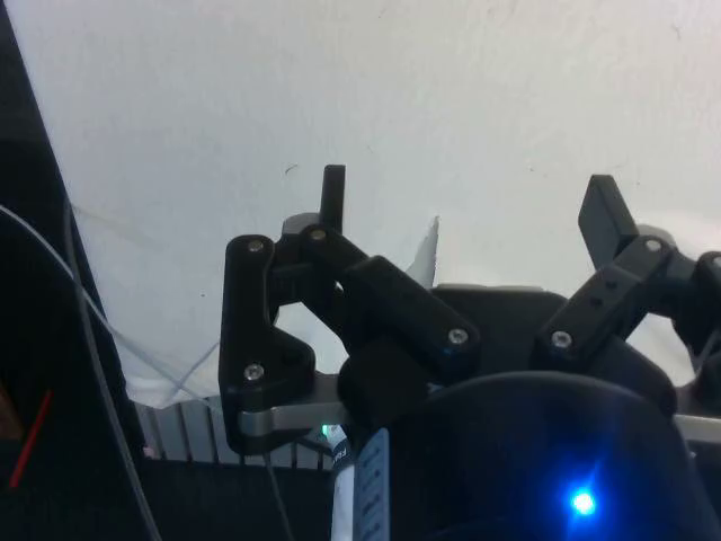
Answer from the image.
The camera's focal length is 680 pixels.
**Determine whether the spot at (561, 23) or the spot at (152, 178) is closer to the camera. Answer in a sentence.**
The spot at (561, 23) sits closer.

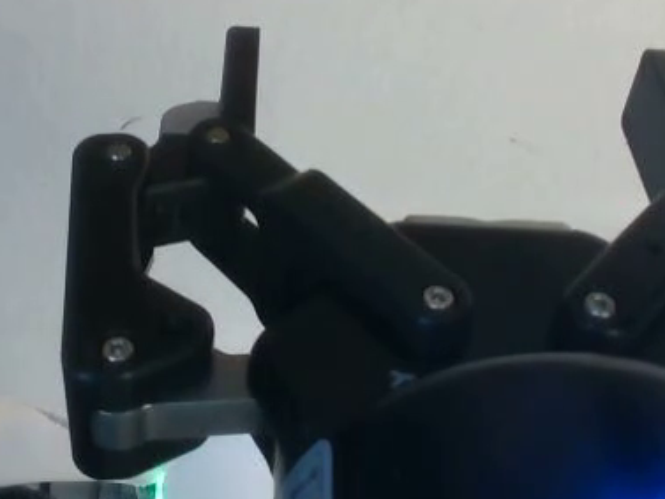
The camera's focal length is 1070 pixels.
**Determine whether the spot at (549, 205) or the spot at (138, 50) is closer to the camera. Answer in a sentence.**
The spot at (138, 50) sits closer.

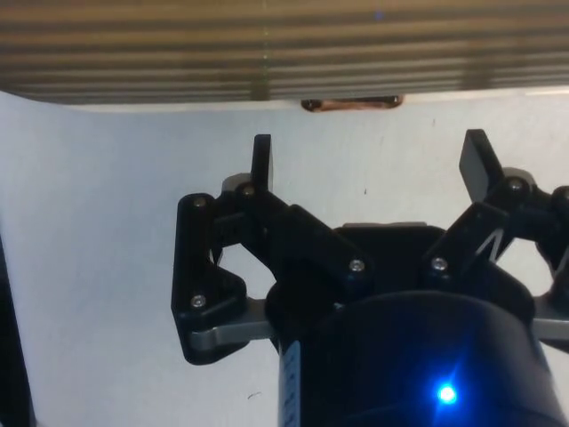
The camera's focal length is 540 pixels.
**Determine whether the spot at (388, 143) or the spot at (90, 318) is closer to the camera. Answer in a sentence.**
The spot at (388, 143) sits closer.

